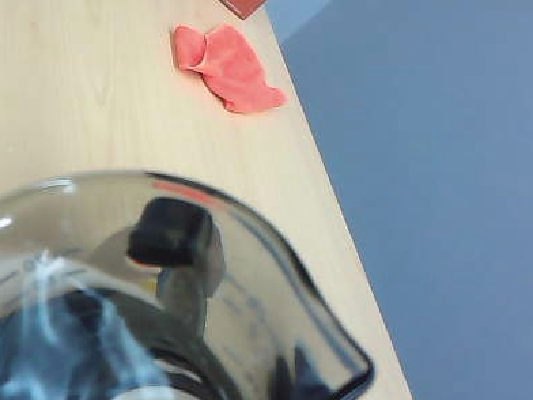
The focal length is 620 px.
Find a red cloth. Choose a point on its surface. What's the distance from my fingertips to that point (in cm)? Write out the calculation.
Where the fingertips would meet: pixel (120, 358), depth ≈ 9.6 cm
Red cloth: pixel (229, 65), depth ≈ 76.0 cm
Ahead = object depth - fingertip depth = 76.0 - 9.6 = 66.4 cm
Right of the fingertips ≈ 7.2 cm
Down from the fingertips ≈ -10.1 cm
Distance = sqrt(ahead^2 + right^2 + down^2) = sqrt(66.4^2 + 7.2^2 + (-10.1)^2) = 67.5 cm
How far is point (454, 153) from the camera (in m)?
1.810
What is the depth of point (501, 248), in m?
1.586
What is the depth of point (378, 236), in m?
1.880
